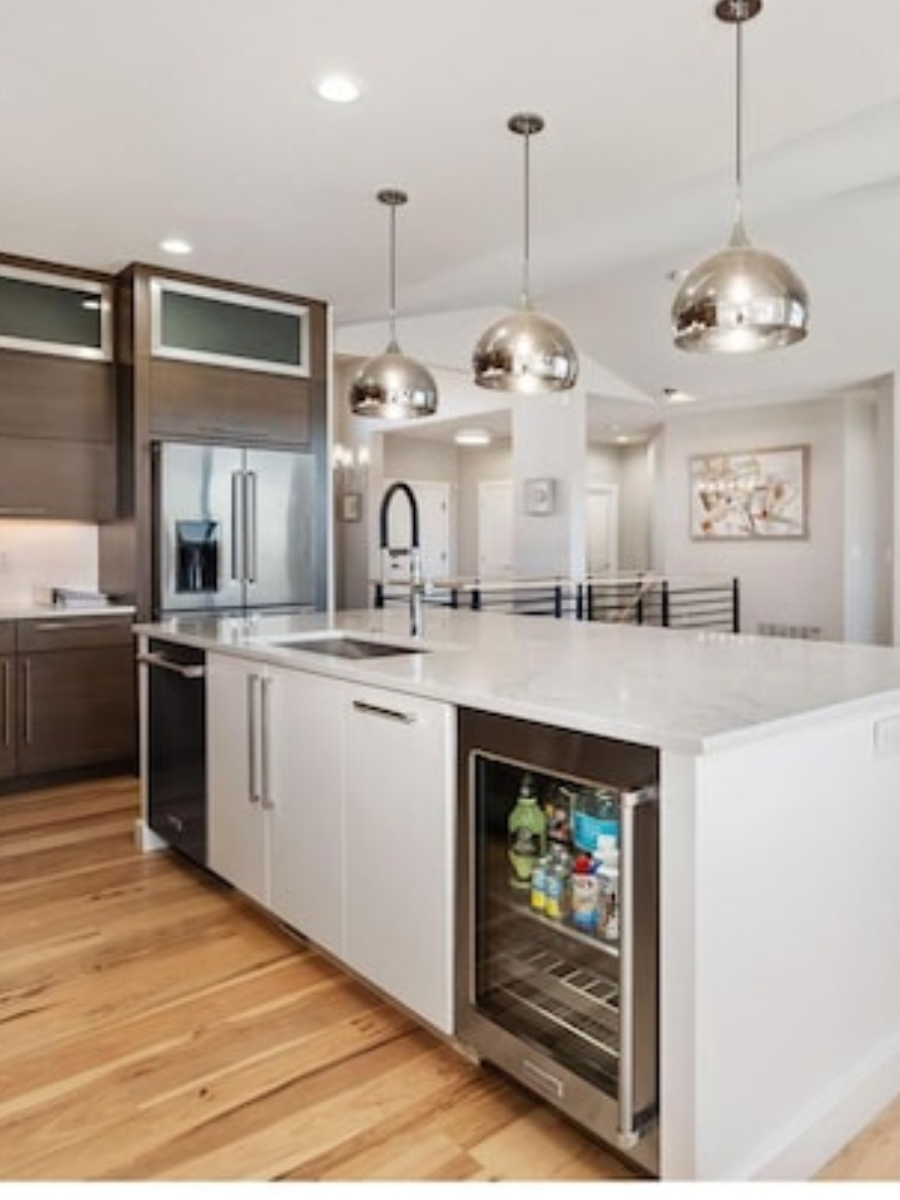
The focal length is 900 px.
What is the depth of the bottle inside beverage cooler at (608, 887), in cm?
171.2
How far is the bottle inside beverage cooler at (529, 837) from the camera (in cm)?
187.2
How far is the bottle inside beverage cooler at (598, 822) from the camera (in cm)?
173.1
